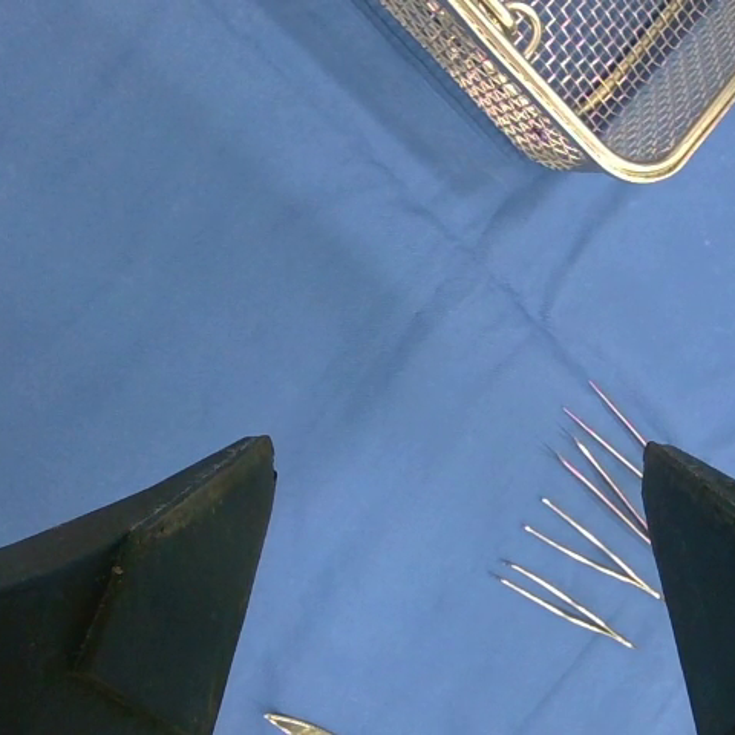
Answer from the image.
- Lateral offset, tool tip to the basket at (x=604, y=80), in cm? Reply in plain English.
- Maybe 6.2cm right.
- How far does the TCP still need to travel forward to reach the level of the basket at (x=604, y=80), in cm? Reply in plain English.
- Looks like 19.8cm.
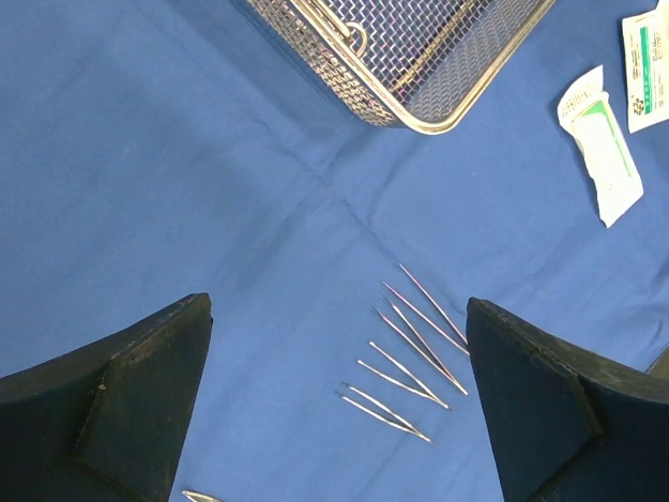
- Lateral offset, tool tip to the basket at (x=406, y=47), in cm? Reply in plain English.
- Maybe 4.4cm right.
- How far does the TCP still need to travel forward to reach the level of the basket at (x=406, y=47), in cm? Reply in plain English.
- Looks like 21.9cm.
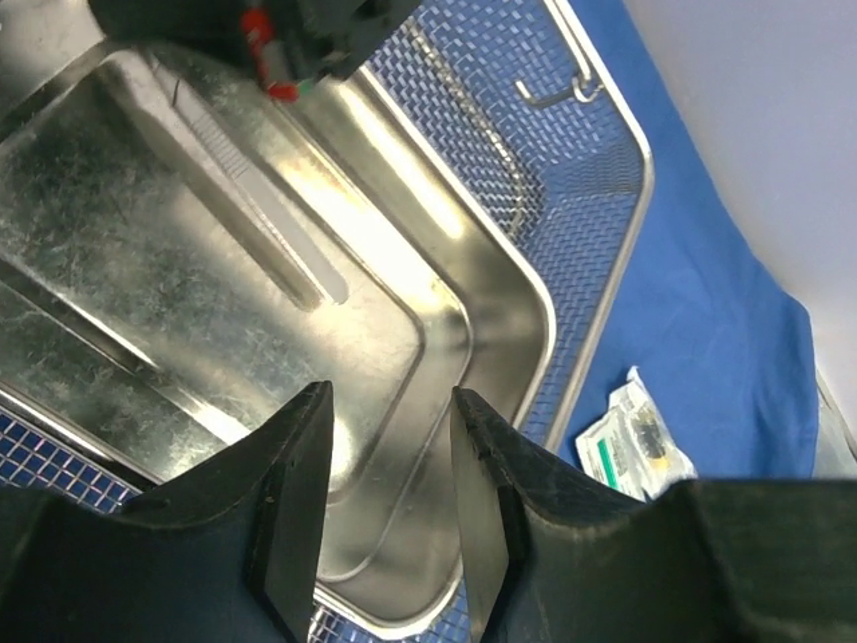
- Lateral offset, tool tip to the slim metal handle at (x=577, y=86), in cm? Reply in plain English.
- Maybe 9.0cm right.
- How far does the TCP still need to travel forward to reach the level of the slim metal handle at (x=577, y=86), in cm? Reply in plain English.
- Looks like 18.7cm.
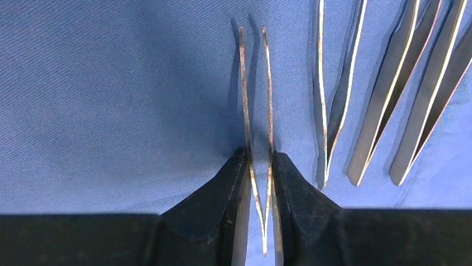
- Lateral offset, tool tip to the tweezers at (x=449, y=62), in cm? Reply in plain English.
- Maybe 7.9cm right.
- How far does the TCP still need to travel forward to reach the level of the tweezers at (x=449, y=62), in cm? Reply in plain English.
- Looks like 2.9cm.
